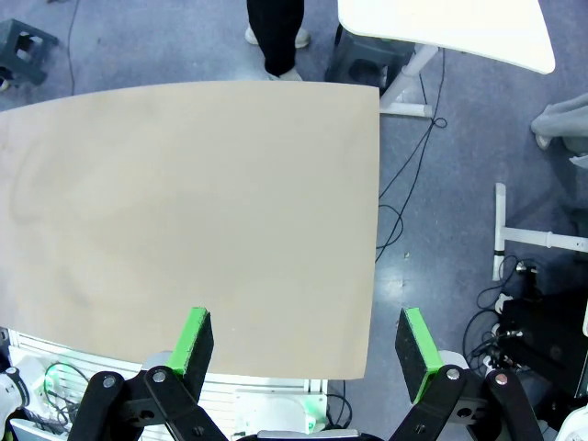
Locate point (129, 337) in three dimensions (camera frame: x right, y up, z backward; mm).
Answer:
(-365, -240, -641)

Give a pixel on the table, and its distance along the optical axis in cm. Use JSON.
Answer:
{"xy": [185, 203], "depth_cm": 62.7}

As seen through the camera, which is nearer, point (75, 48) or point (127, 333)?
point (127, 333)

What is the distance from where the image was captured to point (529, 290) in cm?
144.7

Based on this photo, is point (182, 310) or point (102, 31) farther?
point (102, 31)

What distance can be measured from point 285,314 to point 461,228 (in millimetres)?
1230

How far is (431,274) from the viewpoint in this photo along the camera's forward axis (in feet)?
5.006

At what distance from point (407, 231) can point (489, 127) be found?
73.4cm

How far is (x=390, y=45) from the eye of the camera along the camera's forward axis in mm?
1056

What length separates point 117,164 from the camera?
2.042ft

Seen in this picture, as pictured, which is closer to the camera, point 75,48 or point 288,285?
point 288,285

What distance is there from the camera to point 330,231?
629 millimetres

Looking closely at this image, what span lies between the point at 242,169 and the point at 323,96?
216mm

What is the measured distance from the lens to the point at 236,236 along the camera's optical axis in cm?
63.0

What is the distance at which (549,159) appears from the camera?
58.90 inches

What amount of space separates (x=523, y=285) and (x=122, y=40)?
258.9 centimetres

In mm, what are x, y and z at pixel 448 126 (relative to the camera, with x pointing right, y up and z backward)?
(764, 507, -1490)

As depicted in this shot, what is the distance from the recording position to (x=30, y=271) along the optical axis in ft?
2.079
